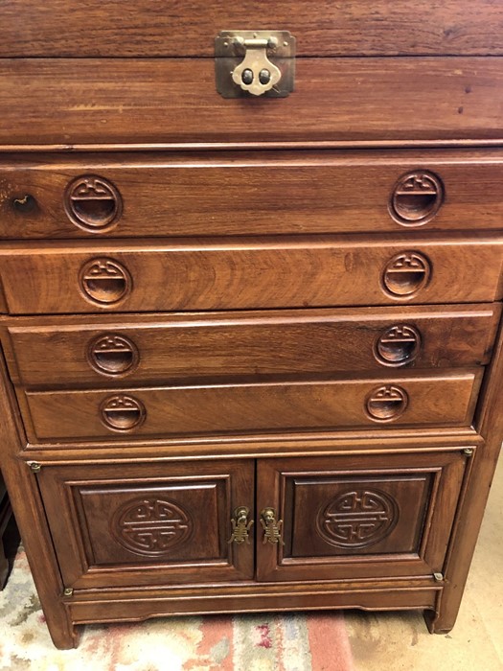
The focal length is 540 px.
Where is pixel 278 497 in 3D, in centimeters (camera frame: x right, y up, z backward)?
(4, -27, -89)

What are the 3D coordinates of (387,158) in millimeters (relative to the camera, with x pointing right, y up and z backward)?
(166, 216, -659)

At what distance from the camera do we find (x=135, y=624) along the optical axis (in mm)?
1043

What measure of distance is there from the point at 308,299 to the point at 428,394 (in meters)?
0.24

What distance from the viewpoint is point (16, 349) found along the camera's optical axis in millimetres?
723

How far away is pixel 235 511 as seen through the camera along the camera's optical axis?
2.93 ft

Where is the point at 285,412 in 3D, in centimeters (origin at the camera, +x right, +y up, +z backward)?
(5, -11, -80)

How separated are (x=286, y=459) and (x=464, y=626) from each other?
550mm

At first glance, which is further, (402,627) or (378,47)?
(402,627)

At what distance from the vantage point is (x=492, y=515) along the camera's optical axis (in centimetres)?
128

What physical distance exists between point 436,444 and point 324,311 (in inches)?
11.5

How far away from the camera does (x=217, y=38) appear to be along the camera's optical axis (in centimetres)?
59

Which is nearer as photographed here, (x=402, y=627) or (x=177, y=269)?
(x=177, y=269)

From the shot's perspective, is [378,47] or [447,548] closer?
[378,47]

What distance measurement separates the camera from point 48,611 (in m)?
0.95

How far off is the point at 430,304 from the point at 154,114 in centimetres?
43

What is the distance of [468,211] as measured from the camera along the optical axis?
0.69m

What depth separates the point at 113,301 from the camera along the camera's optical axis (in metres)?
0.71

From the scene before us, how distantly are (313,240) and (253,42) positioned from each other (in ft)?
0.78

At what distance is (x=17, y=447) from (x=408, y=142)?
682 millimetres

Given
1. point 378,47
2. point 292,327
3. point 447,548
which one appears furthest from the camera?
point 447,548

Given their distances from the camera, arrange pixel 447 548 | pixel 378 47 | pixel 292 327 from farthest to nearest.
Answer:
pixel 447 548 > pixel 292 327 > pixel 378 47

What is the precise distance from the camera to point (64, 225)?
667 millimetres
